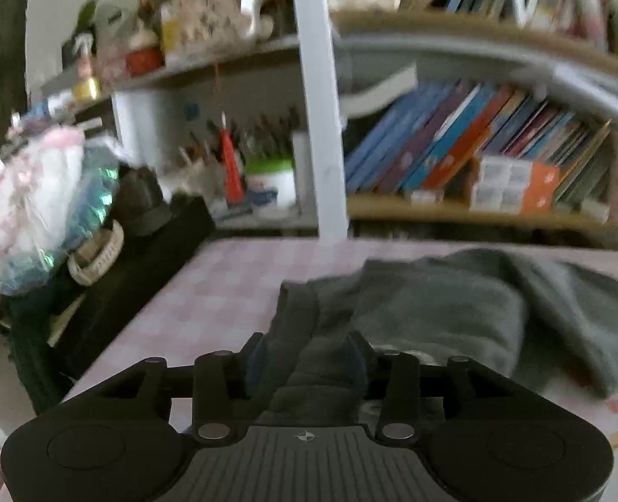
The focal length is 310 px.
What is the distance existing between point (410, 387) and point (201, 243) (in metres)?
0.47

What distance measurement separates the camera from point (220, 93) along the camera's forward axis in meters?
0.68

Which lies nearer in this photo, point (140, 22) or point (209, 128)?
point (140, 22)

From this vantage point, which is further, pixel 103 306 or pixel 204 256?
pixel 204 256

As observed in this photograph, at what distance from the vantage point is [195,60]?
429mm

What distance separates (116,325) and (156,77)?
0.45 m

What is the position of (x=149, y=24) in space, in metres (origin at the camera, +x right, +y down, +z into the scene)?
(-0.300, -0.436, 0.423)

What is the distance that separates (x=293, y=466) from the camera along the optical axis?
48mm

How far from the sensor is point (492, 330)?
0.17 meters

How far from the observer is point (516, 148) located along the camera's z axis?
0.41 m

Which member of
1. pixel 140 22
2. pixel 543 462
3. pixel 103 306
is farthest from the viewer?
pixel 140 22

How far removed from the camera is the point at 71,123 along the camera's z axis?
535mm

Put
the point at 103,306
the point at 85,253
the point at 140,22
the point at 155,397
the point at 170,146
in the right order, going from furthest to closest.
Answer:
the point at 170,146 → the point at 140,22 → the point at 85,253 → the point at 103,306 → the point at 155,397

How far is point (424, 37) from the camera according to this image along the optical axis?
406 millimetres

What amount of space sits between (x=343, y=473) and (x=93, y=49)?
2.685ft

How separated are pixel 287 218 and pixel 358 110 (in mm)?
217

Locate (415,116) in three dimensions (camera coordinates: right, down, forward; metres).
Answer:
(0.167, -0.213, 0.443)

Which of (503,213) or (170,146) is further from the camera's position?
(170,146)

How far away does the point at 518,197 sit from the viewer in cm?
39.9

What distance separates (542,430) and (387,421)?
0.04 meters

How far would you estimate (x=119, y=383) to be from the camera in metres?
0.07

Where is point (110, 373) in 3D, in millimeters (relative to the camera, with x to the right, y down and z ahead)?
(-190, 115, 239)

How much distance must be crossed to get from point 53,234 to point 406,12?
0.53 m
